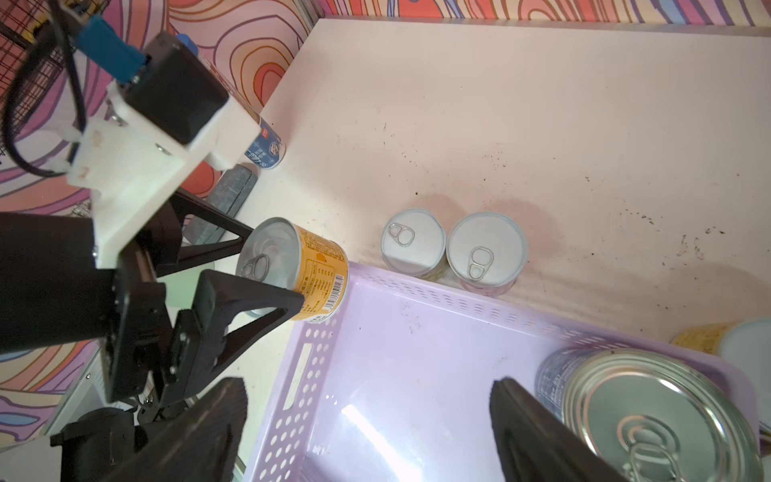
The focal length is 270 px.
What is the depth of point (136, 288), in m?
0.12
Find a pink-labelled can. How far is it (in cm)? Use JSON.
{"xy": [486, 242], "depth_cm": 27.6}
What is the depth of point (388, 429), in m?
0.31
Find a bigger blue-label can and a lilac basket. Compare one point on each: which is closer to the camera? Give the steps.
Bigger blue-label can: pixel (266, 149), depth ≈ 48.8 cm
Lilac basket: pixel (384, 414), depth ≈ 31.3 cm
Compare the depths: 31.3 < 48.8
Closer to the camera: lilac basket
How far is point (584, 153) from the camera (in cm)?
32.6
